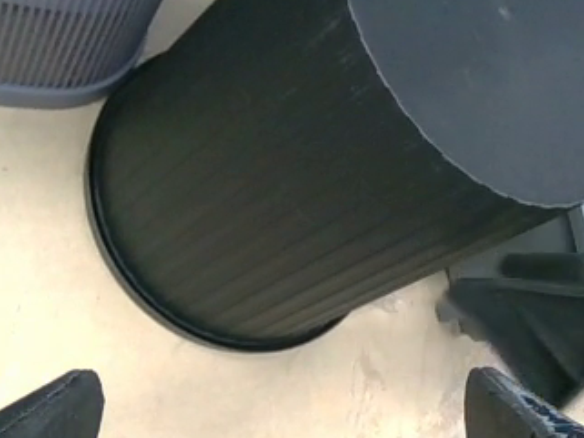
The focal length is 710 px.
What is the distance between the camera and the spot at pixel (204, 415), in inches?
Approximately 18.7 inches.

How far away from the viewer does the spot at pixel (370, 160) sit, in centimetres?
It's about 29.3 centimetres away.

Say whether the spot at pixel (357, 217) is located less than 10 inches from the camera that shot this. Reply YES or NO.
NO

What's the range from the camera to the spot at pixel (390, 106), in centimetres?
Approximately 27.1 centimetres.

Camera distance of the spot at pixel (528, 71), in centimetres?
Depth: 31.3 centimetres.

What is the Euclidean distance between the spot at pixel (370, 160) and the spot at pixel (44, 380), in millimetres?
The distance is about 262 millimetres.

